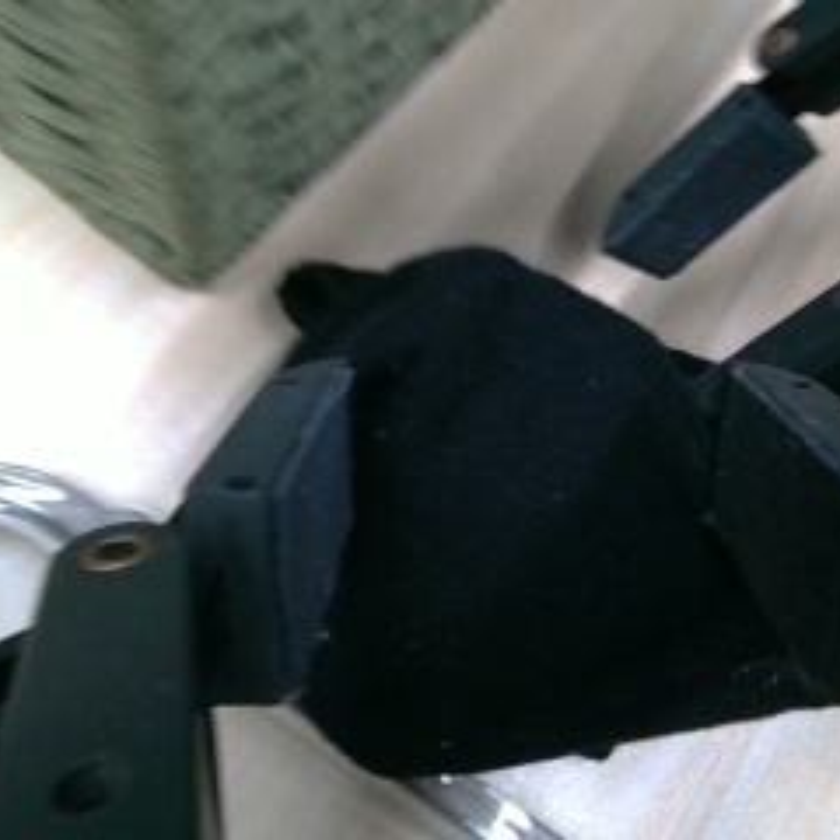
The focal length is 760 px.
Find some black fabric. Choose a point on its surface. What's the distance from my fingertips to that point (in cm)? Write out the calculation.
Where the fingertips would meet: at (550, 433), depth ≈ 11.2 cm
Black fabric: at (547, 621), depth ≈ 10.0 cm
Forward = object depth - fingertip depth = 10.0 - 11.2 = -1.2 cm
Right of the fingertips ≈ -0.1 cm
Down from the fingertips ≈ 2.4 cm
Distance = √(forward² + right² + down²) = √((-1.2)² + (-0.1)² + 2.4²) = 2.7 cm
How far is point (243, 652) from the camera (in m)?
0.07
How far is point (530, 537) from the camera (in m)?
0.09
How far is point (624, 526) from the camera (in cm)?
9.5
